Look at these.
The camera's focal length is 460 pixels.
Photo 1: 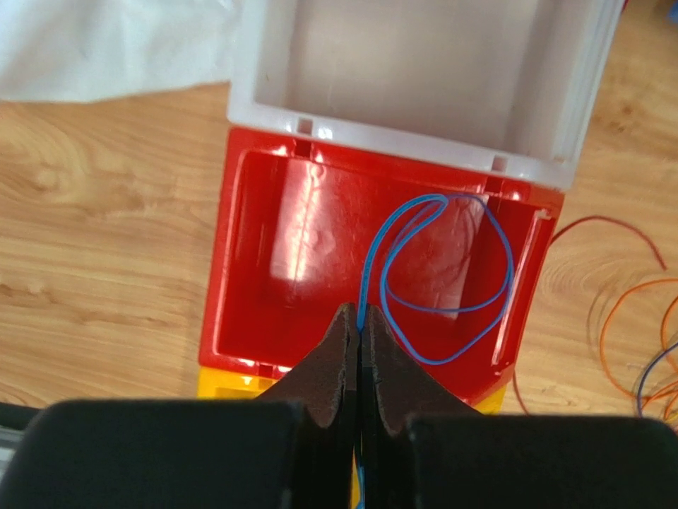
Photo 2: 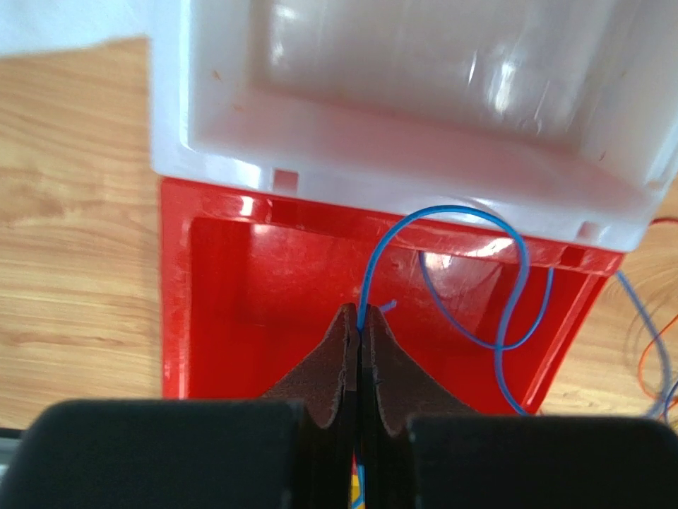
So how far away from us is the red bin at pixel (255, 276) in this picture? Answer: Looks like 23.2 cm.
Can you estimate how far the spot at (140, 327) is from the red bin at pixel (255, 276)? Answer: The distance is about 7.5 cm.
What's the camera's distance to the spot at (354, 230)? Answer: Depth: 13.4 cm.
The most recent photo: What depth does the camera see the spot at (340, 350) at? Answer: It's roughly 10.1 cm from the lens.
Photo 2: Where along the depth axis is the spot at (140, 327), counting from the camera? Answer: Roughly 25.3 cm.
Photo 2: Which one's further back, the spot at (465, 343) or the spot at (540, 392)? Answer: The spot at (465, 343), I'd say.
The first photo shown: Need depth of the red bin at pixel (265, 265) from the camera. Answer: Looks like 29.8 cm.
